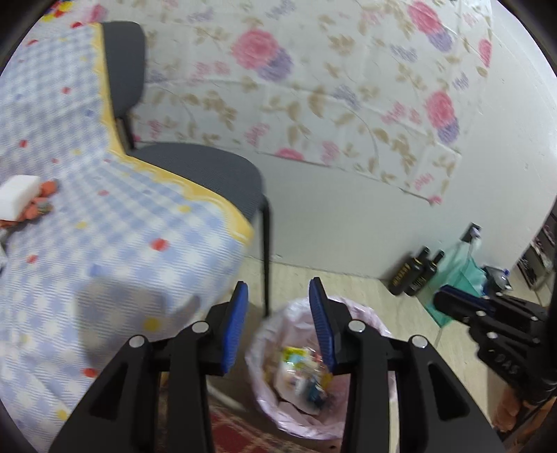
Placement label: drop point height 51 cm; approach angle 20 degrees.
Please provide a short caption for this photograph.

Robot gripper near a table and lined bin

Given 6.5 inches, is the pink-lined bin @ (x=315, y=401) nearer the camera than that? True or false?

False.

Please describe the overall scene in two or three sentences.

A table with a blue and white checked, fruit-patterned cloth stands on the left, with a dark chair beside it. A bin with a plastic liner sits on the floor against a wall that is floral above and plain below. Black gripper parts enter the view from the bottom and the right.

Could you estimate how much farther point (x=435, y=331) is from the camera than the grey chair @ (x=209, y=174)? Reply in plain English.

Roughly 14.7 inches.

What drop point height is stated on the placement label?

51 cm

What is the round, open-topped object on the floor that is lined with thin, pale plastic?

A waste bin

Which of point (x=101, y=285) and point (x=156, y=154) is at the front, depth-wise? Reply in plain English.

Closer: point (x=101, y=285)

